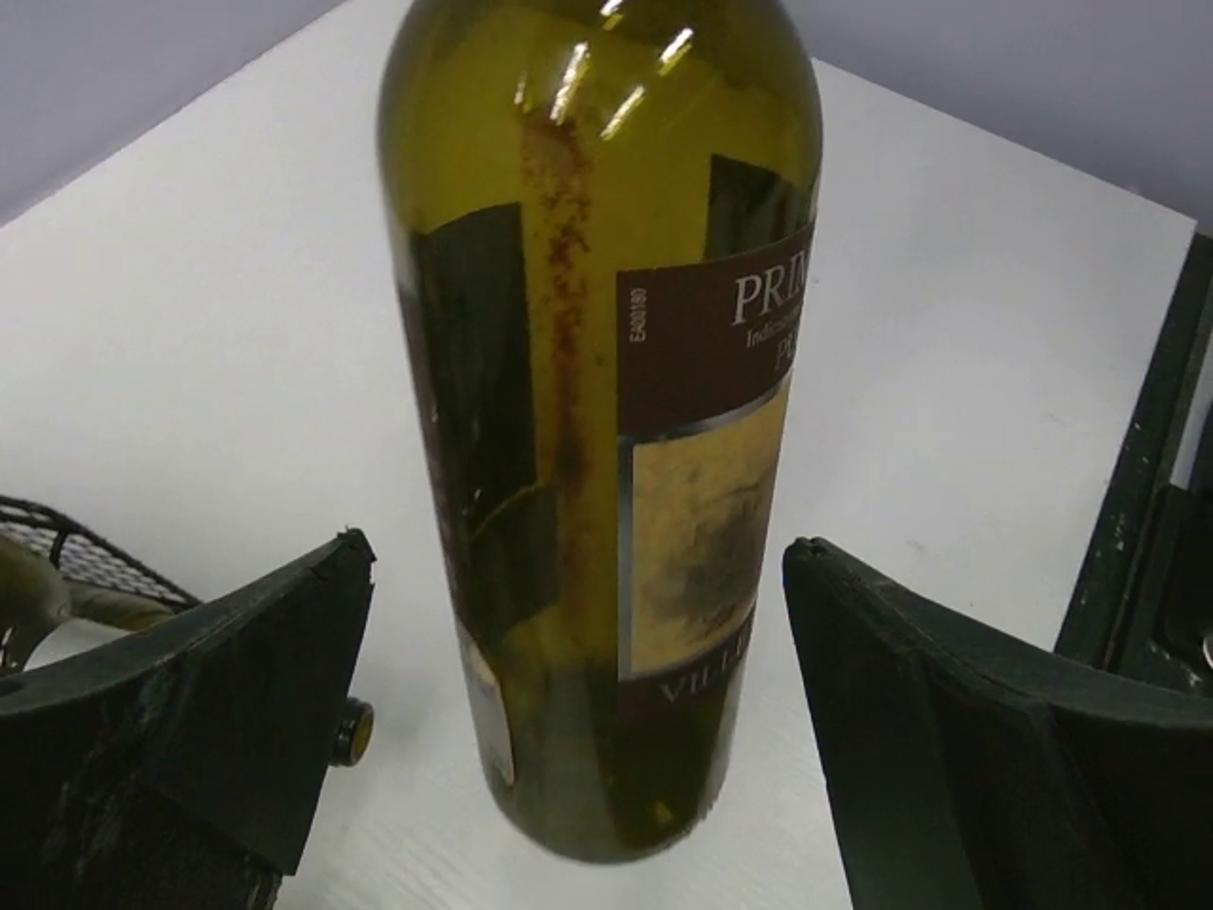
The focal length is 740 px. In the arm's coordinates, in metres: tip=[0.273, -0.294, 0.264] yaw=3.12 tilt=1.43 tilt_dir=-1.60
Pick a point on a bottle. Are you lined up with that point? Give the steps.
Bottle: pixel (599, 165)
Where the gripper would land if it went straight down: (579, 557)
Offset right in the image ≈ 0.001 m
Offset up in the image ≈ 0.023 m
Image right, in the arm's axes = (cos(yaw), sin(yaw)) = (cos(3.12), sin(3.12)) = (-1.000, 0.022)
Image up, in the arm's axes = (-sin(yaw), cos(yaw)) = (-0.022, -1.000)
Move = offset right × image right + offset up × image up = 0.001 × (-1.000, 0.022) + 0.023 × (-0.022, -1.000) = (-0.002, -0.023) m
New position = tip + move = (0.273, -0.294) + (-0.002, -0.023) = (0.271, -0.317) m
Distance to move = √((-0.002)² + (-0.023)²) = 0.023 m
Lined up (within 0.02 m)? 0.023 ≥ 0.02, so no
